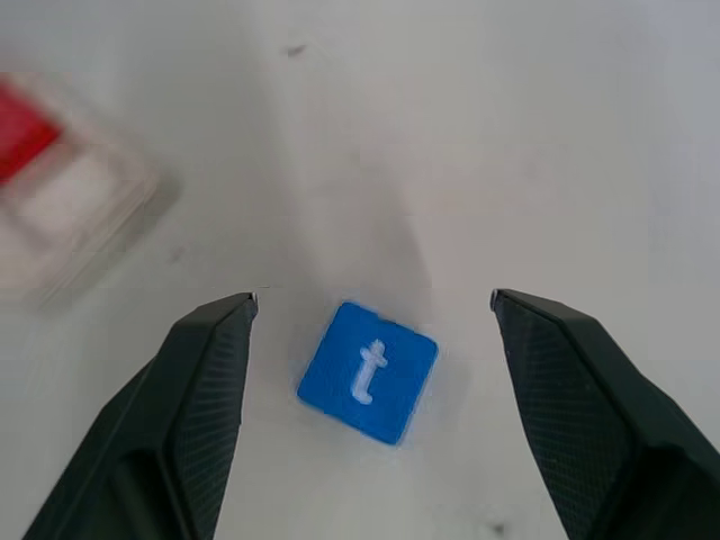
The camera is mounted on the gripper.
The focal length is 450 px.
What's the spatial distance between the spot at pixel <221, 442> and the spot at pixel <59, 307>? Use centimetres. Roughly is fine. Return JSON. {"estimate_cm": 9}
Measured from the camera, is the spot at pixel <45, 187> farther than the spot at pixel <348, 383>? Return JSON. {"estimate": true}
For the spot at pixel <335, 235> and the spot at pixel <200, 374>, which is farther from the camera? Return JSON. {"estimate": "spot at pixel <335, 235>"}
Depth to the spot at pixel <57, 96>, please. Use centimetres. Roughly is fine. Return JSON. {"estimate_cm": 15}
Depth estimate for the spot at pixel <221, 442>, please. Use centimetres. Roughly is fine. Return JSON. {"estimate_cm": 8}
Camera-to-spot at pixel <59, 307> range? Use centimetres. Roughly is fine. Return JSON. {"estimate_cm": 14}
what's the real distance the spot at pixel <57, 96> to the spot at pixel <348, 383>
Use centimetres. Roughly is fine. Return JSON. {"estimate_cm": 14}
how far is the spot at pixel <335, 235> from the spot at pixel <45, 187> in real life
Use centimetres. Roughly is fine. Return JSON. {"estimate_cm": 9}
